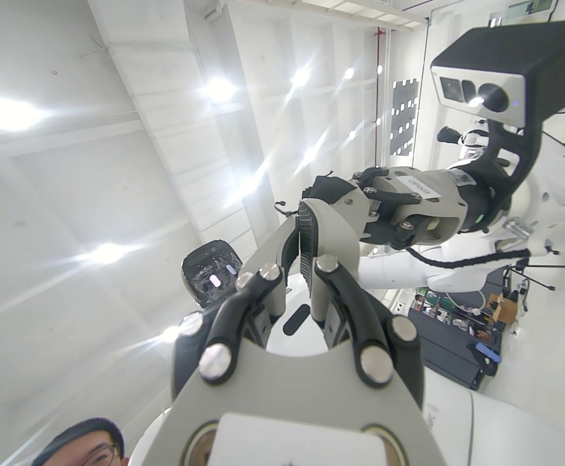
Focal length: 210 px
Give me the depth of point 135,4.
163.4cm from the camera.
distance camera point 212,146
Estimated at 257.0cm.
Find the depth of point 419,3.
That's 338.7cm.
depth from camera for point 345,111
431.2cm from the camera.
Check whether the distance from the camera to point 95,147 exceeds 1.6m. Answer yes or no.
yes
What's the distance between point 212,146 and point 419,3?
482.9cm or so.
